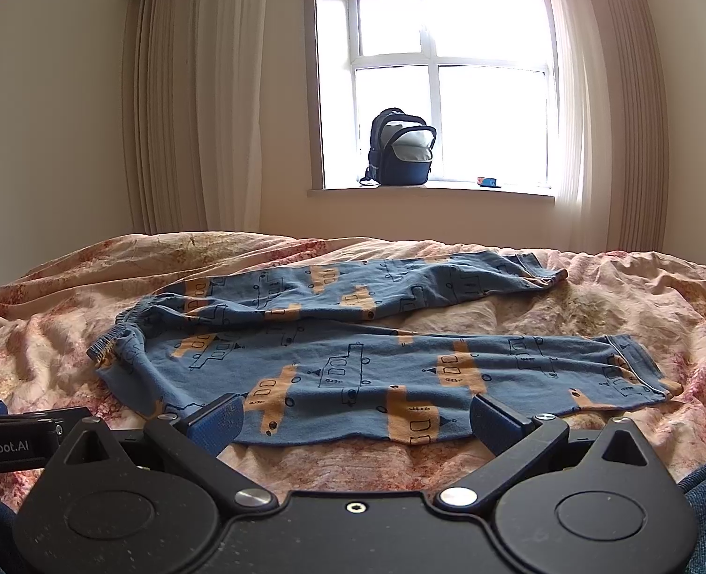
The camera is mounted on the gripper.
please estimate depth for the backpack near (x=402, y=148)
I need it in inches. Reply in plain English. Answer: From the lens, the backpack near (x=402, y=148) is about 69.5 in away.
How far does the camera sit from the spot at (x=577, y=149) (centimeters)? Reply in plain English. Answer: The spot at (x=577, y=149) has a depth from the camera of 135.1 cm.
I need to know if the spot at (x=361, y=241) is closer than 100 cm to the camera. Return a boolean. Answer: true
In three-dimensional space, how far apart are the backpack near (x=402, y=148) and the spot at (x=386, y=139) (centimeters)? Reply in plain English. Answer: Taking depth into account, the backpack near (x=402, y=148) and the spot at (x=386, y=139) are 10.2 cm apart.
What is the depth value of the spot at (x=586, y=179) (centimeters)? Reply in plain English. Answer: The distance between the lens and the spot at (x=586, y=179) is 135.9 cm.
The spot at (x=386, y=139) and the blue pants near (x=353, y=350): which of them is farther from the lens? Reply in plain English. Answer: As for the spot at (x=386, y=139) and the blue pants near (x=353, y=350), the farther away is the spot at (x=386, y=139).
